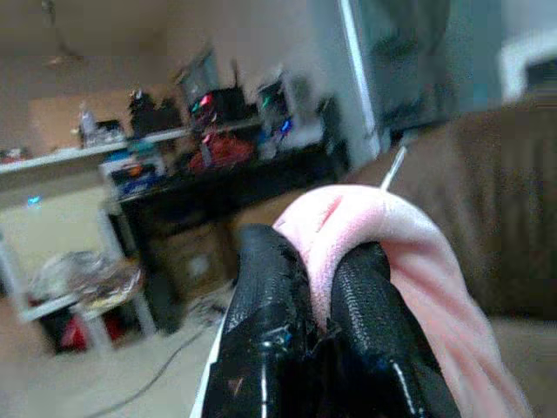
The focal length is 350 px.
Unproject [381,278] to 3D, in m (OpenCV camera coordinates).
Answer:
(0.020, 0.014, 0.071)

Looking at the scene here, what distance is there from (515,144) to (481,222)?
0.458ft

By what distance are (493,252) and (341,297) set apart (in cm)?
61.1

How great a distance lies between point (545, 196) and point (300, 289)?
2.020 feet

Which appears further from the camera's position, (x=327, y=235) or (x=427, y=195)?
(x=427, y=195)

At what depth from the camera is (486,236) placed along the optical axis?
1.900 feet

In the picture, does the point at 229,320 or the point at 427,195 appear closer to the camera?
the point at 229,320

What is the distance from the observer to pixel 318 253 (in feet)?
0.247

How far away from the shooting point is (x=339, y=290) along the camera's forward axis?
6.8 centimetres

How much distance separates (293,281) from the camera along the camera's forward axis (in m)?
0.068

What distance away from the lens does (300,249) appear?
0.082 metres

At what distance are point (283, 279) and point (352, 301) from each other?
1.3 centimetres

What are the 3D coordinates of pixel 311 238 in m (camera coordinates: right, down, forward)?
(0.007, 0.007, 0.081)

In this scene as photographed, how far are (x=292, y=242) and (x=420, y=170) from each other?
0.613 m

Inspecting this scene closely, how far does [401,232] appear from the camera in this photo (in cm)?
9.6

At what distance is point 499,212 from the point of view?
571 millimetres

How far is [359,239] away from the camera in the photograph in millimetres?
81

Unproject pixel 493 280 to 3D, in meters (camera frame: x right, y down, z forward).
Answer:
(0.351, 0.121, 0.578)

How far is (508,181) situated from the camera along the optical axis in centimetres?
57.0
